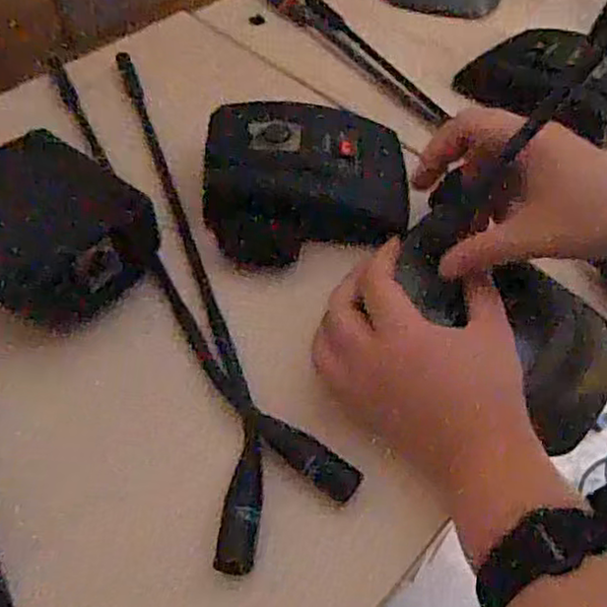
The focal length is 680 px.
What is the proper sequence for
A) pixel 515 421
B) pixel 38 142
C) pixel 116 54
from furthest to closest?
1. pixel 116 54
2. pixel 38 142
3. pixel 515 421

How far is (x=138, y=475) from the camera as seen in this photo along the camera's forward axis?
354mm

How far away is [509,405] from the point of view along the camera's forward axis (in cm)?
33.3

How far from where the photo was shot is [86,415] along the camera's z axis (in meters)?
0.38

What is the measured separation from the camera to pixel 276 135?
44.3 cm

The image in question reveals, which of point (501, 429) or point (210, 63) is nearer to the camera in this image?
point (501, 429)

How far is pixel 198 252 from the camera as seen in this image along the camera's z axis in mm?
435

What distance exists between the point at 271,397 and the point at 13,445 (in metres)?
0.14

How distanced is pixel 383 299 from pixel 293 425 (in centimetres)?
8.2

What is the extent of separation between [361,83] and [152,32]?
181 mm

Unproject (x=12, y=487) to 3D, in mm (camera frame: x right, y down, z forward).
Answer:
(-143, 92, 355)

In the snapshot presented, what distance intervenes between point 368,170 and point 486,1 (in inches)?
12.00

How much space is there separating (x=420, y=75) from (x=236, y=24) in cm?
16.5

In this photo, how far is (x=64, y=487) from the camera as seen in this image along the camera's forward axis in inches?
13.93

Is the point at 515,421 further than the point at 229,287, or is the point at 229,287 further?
the point at 229,287

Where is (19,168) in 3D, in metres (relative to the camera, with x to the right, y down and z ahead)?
(-0.173, -0.083, 0.444)

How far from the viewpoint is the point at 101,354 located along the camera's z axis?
0.40 meters

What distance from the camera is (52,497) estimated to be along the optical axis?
0.35 m

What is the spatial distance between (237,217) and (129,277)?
2.96 inches

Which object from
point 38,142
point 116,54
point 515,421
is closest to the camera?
point 515,421

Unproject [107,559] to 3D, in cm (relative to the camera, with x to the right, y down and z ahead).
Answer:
(-9.0, 12.1, 33.0)

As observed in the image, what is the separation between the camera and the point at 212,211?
436 millimetres
